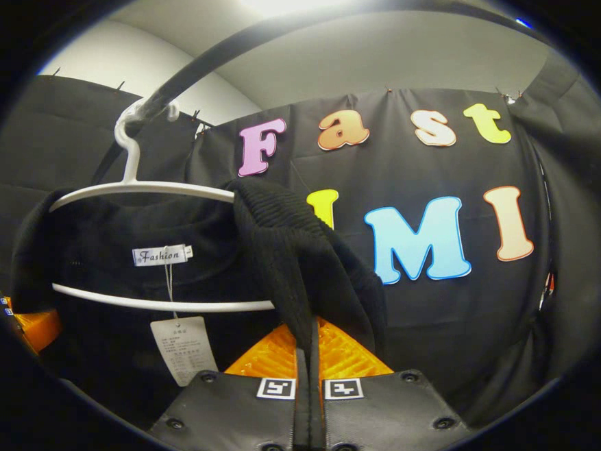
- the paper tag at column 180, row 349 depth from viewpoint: 14.0 cm
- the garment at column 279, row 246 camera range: 11.8 cm
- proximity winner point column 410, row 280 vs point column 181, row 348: point column 181, row 348
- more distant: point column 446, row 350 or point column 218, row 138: point column 218, row 138
